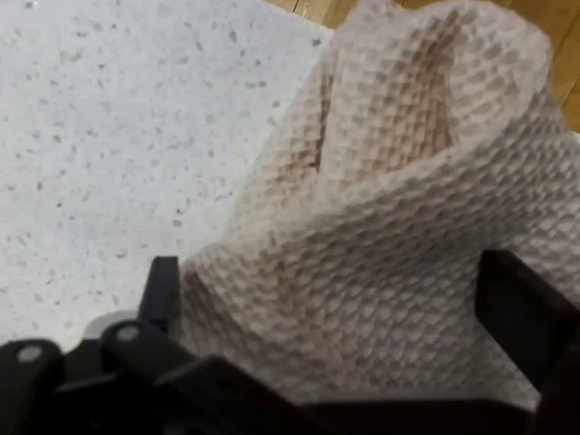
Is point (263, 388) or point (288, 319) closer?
point (263, 388)

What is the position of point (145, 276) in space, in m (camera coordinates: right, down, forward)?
(-0.052, 0.021, 0.196)

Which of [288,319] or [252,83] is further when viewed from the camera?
[252,83]

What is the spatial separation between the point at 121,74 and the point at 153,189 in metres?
0.040

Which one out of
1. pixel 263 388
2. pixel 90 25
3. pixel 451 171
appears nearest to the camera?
pixel 263 388

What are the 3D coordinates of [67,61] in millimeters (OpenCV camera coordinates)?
(-73, -51, 175)

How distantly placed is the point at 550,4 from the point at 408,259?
99.5 cm

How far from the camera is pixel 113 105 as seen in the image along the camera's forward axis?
0.589 ft

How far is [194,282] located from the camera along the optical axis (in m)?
0.154

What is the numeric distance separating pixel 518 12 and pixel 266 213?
0.977 metres

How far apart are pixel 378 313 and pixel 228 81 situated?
0.284 ft

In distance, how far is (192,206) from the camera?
19.1cm

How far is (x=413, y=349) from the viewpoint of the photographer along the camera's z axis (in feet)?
0.548

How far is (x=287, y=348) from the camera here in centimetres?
15.4

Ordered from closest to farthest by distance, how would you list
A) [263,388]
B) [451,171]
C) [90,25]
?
[263,388], [451,171], [90,25]

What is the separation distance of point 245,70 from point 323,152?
41 millimetres

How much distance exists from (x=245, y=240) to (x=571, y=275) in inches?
3.55

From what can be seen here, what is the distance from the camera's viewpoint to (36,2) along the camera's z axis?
169mm

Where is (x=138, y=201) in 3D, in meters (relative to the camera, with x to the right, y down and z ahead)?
(-0.053, -0.006, 0.189)

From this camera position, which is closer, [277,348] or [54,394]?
[54,394]

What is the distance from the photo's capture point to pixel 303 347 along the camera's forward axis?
156 millimetres

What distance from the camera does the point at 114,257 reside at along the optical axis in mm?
193

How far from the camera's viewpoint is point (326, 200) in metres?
0.154
